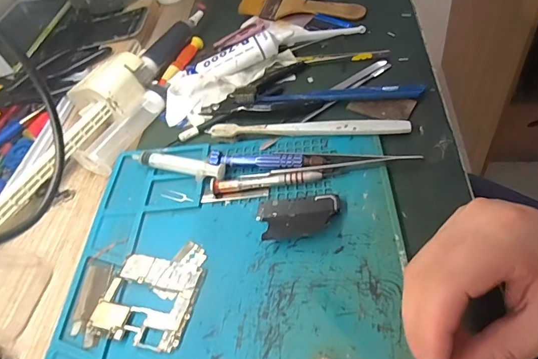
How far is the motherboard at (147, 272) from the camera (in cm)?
28.4
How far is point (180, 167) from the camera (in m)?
0.345
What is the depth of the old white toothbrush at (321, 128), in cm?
36.8
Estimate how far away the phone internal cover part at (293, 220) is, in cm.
30.9
